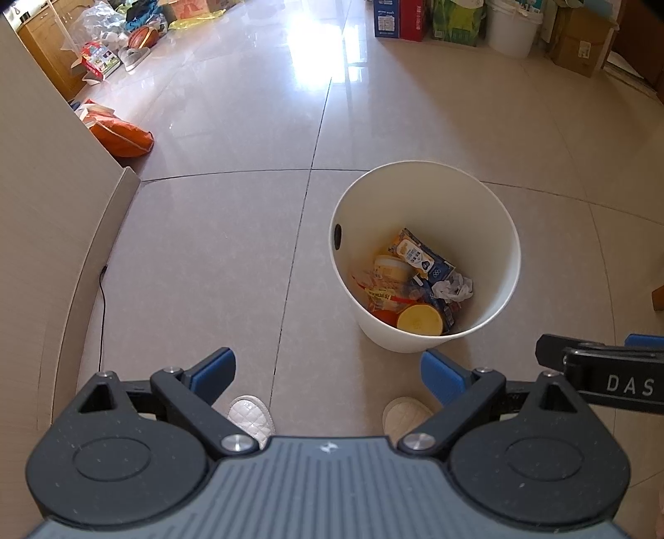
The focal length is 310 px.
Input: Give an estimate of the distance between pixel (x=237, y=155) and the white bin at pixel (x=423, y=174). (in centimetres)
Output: roughly 57.6 centimetres
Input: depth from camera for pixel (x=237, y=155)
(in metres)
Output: roughly 0.782 metres
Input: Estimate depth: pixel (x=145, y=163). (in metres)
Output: roughly 0.842 metres
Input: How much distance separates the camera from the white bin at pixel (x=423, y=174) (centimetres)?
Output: roughly 40.4 centimetres
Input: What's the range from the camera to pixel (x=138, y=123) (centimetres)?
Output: roughly 95.1 centimetres
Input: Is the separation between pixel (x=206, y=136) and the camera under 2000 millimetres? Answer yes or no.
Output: yes
